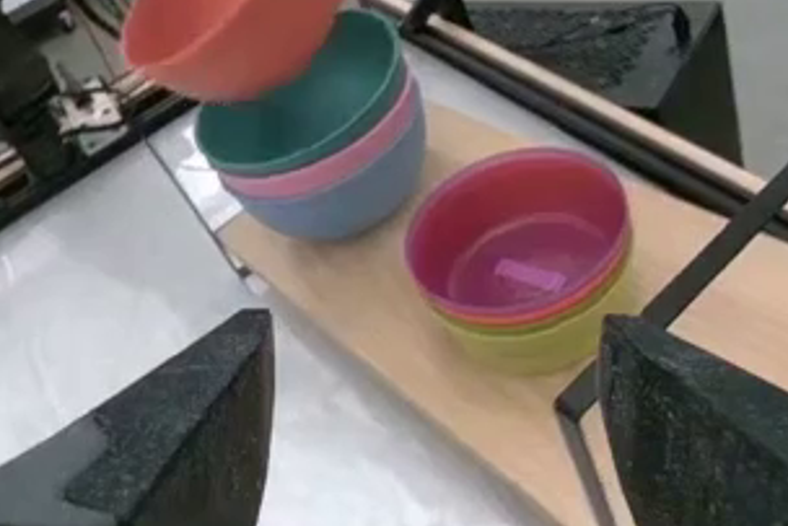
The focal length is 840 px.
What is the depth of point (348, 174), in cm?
51.5
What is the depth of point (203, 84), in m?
0.480
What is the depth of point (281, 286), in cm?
58.0
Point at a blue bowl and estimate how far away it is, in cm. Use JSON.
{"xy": [338, 213], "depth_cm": 53.7}
